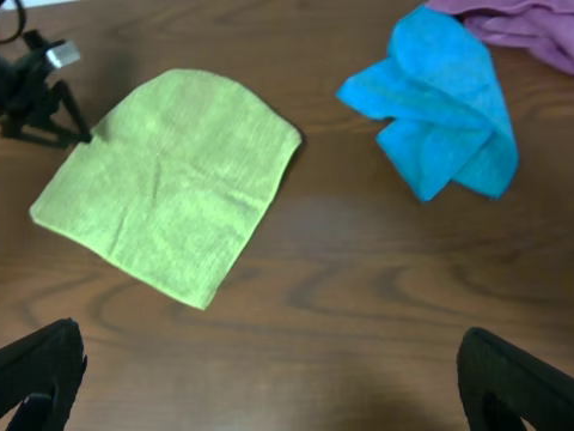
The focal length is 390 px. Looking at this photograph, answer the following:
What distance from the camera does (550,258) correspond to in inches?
15.98

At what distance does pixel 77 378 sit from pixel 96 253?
414 millimetres

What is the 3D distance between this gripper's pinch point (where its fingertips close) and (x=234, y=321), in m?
0.333

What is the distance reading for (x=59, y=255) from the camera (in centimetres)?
47.1

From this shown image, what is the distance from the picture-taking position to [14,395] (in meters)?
0.069

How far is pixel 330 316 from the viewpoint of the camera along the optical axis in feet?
1.331

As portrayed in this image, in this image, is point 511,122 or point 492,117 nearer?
point 492,117

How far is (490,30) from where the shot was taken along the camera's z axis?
0.513 meters

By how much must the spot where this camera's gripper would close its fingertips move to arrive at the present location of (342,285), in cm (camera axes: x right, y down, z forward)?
(6.4, 4.0, 32.3)

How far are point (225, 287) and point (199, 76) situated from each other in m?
0.308

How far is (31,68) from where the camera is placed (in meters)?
0.420

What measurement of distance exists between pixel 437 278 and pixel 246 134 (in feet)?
0.944

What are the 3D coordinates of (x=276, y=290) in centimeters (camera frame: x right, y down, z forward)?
(-1.2, 8.1, 42.3)

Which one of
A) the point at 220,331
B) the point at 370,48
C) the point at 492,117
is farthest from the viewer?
the point at 370,48

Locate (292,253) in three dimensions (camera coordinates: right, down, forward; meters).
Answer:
(0.005, 0.042, 0.439)

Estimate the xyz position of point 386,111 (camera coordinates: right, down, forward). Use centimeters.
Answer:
(12.4, -12.9, 48.8)

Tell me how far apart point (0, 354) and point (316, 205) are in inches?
15.79

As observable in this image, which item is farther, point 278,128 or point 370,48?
point 370,48

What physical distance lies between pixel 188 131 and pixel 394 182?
279mm

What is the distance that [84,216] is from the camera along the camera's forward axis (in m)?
0.487

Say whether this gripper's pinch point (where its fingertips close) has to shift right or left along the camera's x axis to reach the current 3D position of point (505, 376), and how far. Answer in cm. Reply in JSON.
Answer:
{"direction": "right", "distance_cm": 4.9}

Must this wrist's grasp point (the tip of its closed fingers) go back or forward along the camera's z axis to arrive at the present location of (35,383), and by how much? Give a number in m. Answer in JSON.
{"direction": "back", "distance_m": 0.020}

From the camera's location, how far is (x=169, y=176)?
0.496 m

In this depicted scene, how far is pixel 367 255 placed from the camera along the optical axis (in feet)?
1.405

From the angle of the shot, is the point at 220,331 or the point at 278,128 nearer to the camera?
the point at 220,331

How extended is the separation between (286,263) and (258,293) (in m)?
0.045

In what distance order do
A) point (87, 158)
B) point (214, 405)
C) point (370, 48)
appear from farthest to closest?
1. point (370, 48)
2. point (87, 158)
3. point (214, 405)
